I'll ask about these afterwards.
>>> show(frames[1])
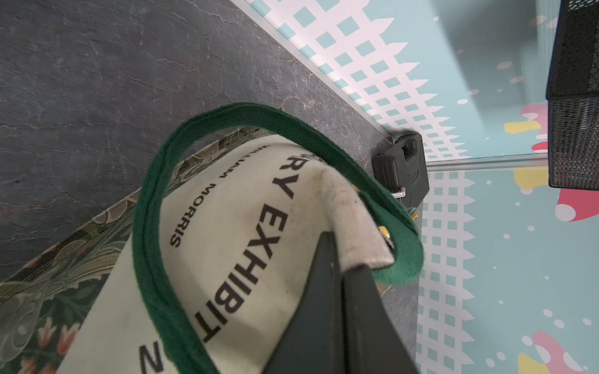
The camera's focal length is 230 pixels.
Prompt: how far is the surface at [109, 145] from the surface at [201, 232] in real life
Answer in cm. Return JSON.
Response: {"answer_cm": 20.4}

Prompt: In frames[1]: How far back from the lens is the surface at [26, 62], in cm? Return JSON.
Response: {"answer_cm": 19.4}

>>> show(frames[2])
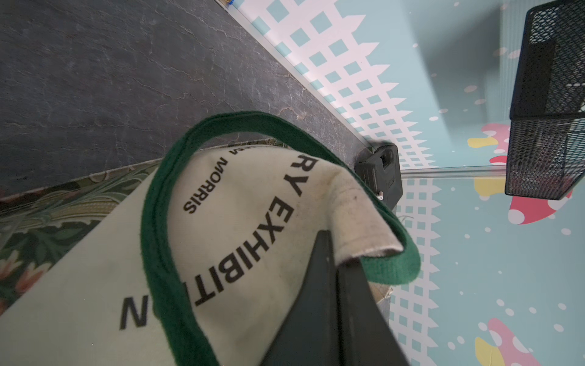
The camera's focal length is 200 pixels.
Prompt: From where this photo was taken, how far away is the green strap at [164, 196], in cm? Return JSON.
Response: {"answer_cm": 12.3}

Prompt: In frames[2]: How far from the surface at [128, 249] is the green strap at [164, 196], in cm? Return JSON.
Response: {"answer_cm": 3.3}

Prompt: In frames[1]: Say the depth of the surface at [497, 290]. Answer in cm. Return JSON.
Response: {"answer_cm": 68.5}

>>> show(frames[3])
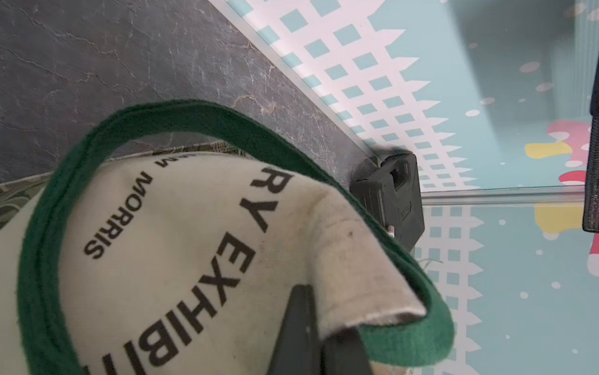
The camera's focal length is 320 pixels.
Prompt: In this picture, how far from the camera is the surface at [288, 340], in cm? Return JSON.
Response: {"answer_cm": 7.1}

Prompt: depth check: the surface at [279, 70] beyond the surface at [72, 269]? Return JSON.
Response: {"answer": true}

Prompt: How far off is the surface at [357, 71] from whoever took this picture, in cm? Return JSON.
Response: {"answer_cm": 54.0}

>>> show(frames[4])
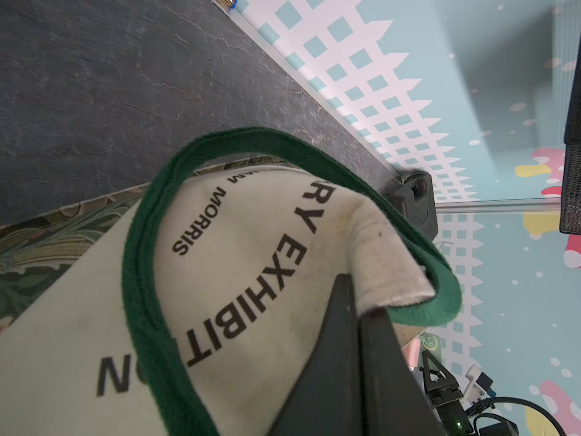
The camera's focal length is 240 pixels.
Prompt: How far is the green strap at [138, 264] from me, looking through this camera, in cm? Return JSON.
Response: {"answer_cm": 12.0}

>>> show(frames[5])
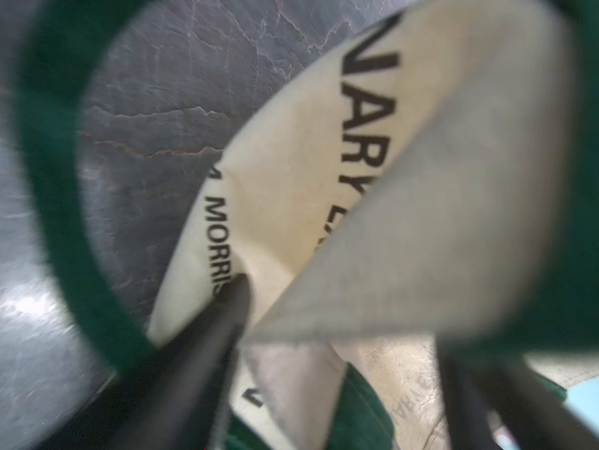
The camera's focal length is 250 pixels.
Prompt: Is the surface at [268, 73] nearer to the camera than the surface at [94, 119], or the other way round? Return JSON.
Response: {"answer": "surface at [94, 119]"}

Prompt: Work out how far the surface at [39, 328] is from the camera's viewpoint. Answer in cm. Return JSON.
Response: {"answer_cm": 9.3}

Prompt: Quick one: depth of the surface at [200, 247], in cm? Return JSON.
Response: {"answer_cm": 9.8}

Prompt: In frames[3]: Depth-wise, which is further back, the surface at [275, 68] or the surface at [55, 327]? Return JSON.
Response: {"answer": "surface at [275, 68]"}

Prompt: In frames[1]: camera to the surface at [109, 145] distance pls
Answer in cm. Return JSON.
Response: {"answer_cm": 23.3}

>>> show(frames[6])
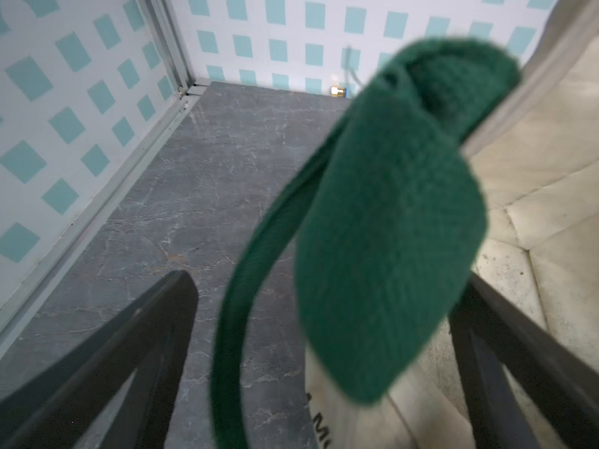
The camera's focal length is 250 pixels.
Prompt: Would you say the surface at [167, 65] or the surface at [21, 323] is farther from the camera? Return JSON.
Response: {"answer": "surface at [167, 65]"}

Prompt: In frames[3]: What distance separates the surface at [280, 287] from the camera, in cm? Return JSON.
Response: {"answer_cm": 10.6}

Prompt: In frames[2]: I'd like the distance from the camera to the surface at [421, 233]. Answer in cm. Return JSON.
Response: {"answer_cm": 83.8}

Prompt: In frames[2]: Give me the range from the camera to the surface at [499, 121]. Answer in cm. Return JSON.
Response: {"answer_cm": 51.4}

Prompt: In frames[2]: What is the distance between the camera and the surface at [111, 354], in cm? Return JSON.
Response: {"answer_cm": 9.3}

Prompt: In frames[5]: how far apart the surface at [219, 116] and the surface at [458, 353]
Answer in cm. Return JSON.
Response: {"answer_cm": 13.1}

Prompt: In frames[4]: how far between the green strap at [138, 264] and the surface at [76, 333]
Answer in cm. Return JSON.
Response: {"answer_cm": 4.0}

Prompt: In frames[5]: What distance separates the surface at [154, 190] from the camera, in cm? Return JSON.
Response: {"answer_cm": 11.0}

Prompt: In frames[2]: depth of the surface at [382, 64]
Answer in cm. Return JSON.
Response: {"answer_cm": 41.0}

